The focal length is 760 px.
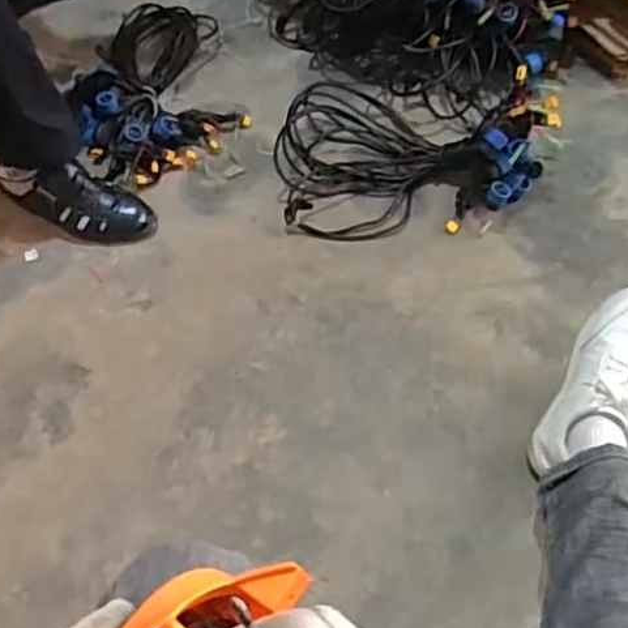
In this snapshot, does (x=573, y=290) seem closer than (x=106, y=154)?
Yes

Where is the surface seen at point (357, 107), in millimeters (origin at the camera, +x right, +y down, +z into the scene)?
(69, -331, 1215)

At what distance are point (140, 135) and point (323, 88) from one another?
11.93 inches

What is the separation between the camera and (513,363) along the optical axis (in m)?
1.011

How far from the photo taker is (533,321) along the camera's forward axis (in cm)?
103.3

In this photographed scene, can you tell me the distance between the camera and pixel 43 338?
3.556 ft

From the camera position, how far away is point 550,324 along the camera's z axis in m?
1.027

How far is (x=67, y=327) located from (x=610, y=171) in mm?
834

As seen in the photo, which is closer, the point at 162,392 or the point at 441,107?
the point at 162,392

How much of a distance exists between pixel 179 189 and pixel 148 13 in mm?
431

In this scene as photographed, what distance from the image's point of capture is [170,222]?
1.180m

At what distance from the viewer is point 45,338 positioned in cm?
108.4

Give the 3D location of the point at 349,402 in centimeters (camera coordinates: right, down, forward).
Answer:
(4.7, 11.8, 101.1)

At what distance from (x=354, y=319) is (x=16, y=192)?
548 mm

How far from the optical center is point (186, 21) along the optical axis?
1.389 m

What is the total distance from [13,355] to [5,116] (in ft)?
1.086

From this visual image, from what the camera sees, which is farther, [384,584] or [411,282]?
[411,282]

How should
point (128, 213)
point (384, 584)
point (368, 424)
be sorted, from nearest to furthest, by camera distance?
point (384, 584) < point (368, 424) < point (128, 213)

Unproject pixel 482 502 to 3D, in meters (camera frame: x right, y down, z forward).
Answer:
(0.207, 0.231, 0.936)

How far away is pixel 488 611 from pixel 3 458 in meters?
0.634

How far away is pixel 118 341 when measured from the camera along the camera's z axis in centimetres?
107.9

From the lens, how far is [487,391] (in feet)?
3.286

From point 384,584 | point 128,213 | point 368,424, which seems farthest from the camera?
point 128,213
